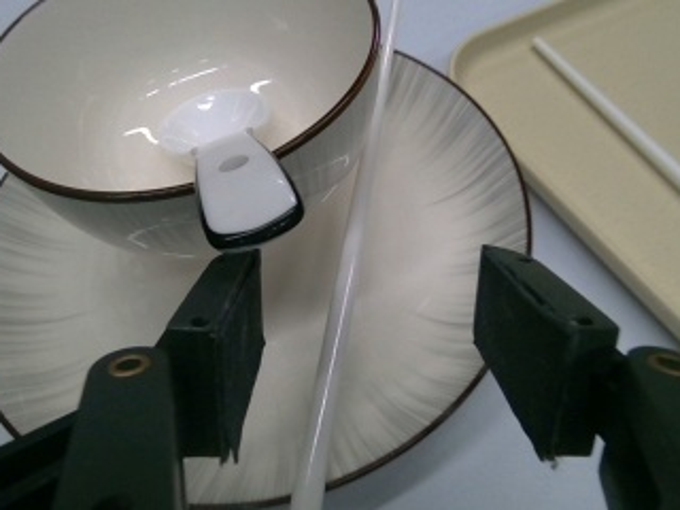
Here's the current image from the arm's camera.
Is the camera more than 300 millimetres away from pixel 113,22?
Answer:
No
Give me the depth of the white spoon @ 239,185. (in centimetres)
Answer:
8.2 centimetres
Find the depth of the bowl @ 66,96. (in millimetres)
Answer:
143 millimetres
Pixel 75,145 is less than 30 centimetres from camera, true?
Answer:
Yes
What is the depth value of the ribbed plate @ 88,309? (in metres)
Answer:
0.159 metres
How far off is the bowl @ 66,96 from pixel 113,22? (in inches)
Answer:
1.3 inches
